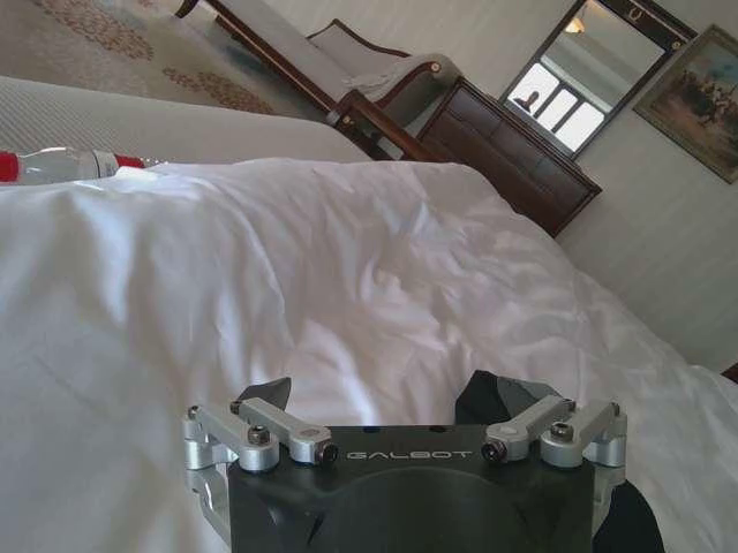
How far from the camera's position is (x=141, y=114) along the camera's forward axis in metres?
0.827

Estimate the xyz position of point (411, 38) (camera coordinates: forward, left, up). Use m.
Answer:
(3.332, -0.294, 1.808)

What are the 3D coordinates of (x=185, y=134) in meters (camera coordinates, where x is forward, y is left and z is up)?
(0.874, 0.360, 0.289)

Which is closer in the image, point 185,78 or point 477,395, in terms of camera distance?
point 477,395

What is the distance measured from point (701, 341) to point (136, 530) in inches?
151.51

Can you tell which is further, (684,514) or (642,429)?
(642,429)

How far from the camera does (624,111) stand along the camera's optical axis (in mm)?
2991

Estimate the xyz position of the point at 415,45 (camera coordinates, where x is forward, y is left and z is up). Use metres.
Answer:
(3.334, -0.328, 1.758)

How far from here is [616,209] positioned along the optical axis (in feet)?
10.348

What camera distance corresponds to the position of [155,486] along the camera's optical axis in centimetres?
20.4

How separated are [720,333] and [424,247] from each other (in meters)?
3.390

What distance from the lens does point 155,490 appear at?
0.203m

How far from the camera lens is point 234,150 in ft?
3.156

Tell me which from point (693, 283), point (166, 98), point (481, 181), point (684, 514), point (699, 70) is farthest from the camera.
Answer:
point (693, 283)

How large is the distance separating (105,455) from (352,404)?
159 mm

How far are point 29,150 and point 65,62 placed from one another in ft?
4.953

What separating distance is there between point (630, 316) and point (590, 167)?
6.945 ft

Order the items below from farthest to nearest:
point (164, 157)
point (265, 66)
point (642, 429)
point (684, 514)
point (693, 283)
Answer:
1. point (265, 66)
2. point (693, 283)
3. point (164, 157)
4. point (642, 429)
5. point (684, 514)

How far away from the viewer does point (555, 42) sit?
3.009 meters

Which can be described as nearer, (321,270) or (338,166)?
(321,270)

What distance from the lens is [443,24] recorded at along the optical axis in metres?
3.235

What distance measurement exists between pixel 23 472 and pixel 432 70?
9.435 ft

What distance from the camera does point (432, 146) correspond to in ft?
9.957
